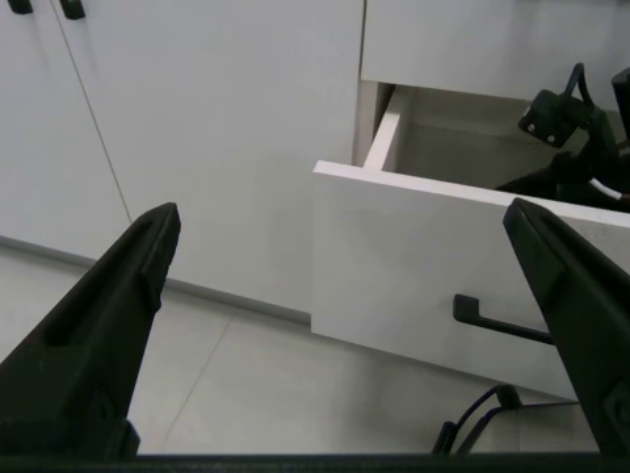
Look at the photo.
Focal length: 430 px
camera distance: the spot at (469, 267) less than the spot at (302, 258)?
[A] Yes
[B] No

[A]

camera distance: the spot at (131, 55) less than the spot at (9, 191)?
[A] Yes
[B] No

[A]

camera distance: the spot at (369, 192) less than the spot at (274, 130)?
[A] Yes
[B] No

[A]

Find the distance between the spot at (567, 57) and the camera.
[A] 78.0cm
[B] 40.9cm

[B]

